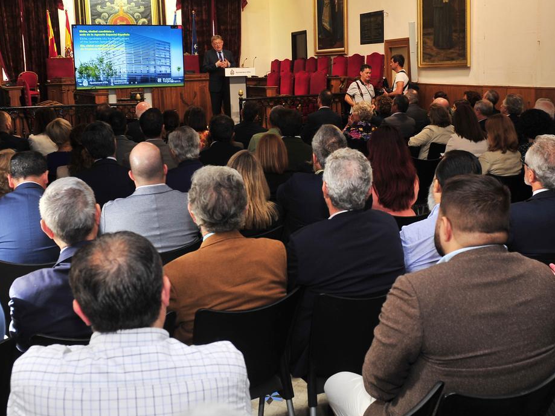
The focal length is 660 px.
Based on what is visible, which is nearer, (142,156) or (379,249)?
(379,249)

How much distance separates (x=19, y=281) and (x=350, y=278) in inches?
50.5

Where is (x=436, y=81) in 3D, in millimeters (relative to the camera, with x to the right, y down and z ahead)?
(2804, -2240, 11583)

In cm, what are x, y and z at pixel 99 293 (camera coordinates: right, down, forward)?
(-44, 21, 162)

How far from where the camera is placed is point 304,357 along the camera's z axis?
2.70 meters

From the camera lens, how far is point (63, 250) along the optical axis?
8.56 ft

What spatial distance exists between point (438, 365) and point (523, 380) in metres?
0.26

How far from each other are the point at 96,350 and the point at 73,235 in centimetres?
120

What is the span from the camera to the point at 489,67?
10.2 meters

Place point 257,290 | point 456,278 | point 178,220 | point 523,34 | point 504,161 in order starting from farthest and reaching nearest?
point 523,34 → point 504,161 → point 178,220 → point 257,290 → point 456,278

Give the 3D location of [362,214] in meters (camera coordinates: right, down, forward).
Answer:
(0.36, 0.03, 2.80)

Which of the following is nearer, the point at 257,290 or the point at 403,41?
the point at 257,290

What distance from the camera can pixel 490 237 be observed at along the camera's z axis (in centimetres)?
199

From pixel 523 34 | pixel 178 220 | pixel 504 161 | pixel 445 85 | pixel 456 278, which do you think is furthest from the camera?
pixel 445 85

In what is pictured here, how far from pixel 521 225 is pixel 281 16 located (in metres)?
14.7

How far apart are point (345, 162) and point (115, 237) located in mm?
1418

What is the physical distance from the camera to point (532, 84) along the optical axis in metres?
9.29

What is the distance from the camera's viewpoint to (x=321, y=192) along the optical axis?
3.87 metres

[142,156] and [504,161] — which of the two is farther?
[504,161]

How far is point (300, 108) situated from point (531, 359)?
10.5 metres

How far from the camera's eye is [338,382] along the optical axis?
235 centimetres

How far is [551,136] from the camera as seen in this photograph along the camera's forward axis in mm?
3474

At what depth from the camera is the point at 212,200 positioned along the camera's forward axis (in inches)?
103
